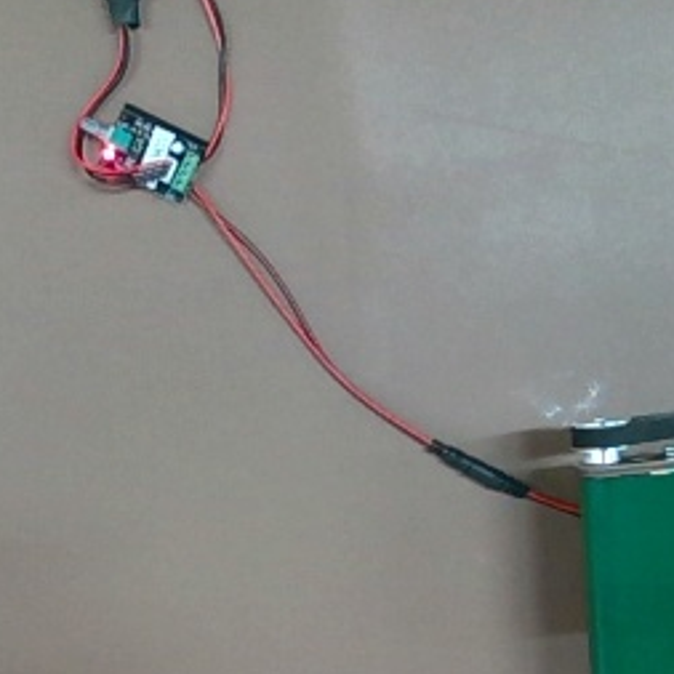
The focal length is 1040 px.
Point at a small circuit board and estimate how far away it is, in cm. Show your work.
Position in the image: (150, 142)
Edge pixels: (111, 134), (195, 174)
Size in pixels = sqrt((195 - 111)^2 + (174 - 134)^2) = 93 px
Actual size ≈ 4.8 cm
Distance = focal length * actual size / size in pixels = 1040 * 4.8 / 93 = 53.7 cm
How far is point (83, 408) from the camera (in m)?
0.570
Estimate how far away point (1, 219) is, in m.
0.556
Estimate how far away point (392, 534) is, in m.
0.577
